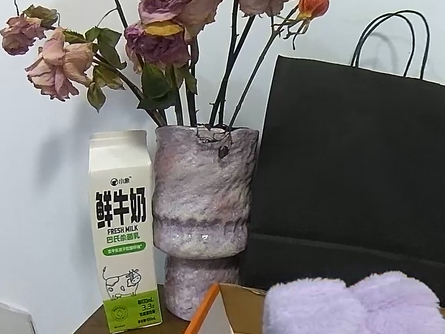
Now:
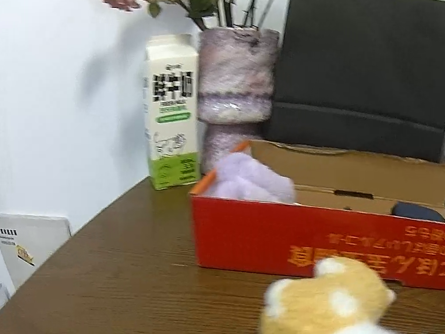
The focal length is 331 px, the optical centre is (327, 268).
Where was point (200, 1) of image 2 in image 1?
[157, 84]
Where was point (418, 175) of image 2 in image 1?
hidden
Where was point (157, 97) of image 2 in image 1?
[102, 222]
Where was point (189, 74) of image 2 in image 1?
[140, 192]
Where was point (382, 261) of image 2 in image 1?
out of view
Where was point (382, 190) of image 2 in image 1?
out of view
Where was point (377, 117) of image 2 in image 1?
[380, 254]
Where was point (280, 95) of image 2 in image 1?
[256, 224]
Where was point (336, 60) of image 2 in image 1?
[331, 177]
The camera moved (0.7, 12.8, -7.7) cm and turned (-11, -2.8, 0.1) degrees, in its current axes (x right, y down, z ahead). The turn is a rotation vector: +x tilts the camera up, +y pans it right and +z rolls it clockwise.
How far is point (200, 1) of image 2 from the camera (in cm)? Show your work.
Same point in image 1: (157, 84)
Lens distortion: too large to triangulate
Estimated depth ≈ 32.3 cm
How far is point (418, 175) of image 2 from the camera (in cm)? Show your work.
Same point in image 1: hidden, so can't triangulate
Estimated depth ≈ 45.8 cm
